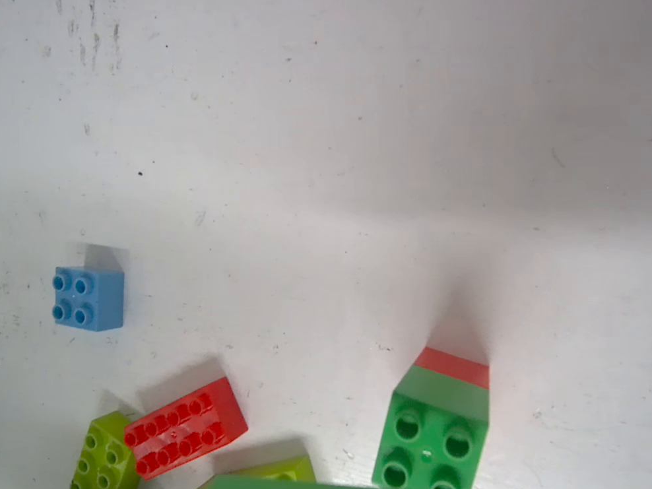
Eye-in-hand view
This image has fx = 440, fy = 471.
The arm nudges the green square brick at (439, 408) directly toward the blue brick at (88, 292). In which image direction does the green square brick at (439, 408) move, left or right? left
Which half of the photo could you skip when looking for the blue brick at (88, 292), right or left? right
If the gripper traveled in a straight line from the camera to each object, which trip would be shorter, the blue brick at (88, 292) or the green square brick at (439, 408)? the green square brick
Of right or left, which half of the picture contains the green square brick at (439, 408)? right
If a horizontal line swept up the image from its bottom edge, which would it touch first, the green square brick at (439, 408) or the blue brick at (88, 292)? the green square brick
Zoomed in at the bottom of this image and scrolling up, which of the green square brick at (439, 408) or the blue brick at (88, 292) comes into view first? the green square brick
